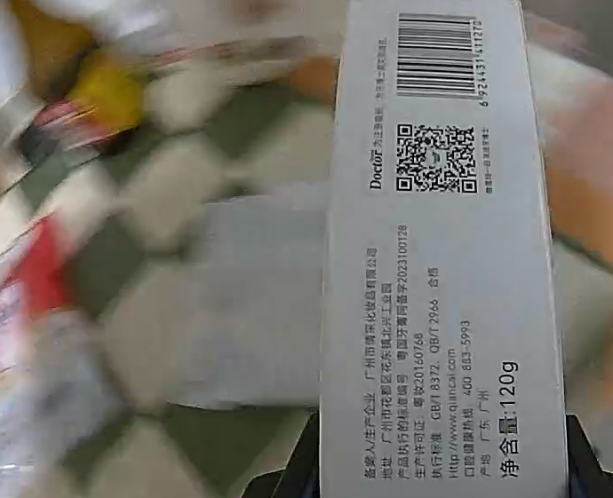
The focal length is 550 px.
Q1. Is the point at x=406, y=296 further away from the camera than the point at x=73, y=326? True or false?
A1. False.

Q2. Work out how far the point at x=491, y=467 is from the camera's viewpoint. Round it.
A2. 9 cm.

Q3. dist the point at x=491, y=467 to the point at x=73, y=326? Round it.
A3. 30 cm.

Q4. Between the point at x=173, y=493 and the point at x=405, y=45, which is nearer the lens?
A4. The point at x=405, y=45.

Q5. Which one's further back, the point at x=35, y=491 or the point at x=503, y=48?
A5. The point at x=35, y=491.

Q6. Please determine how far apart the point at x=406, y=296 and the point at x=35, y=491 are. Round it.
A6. 29 cm.

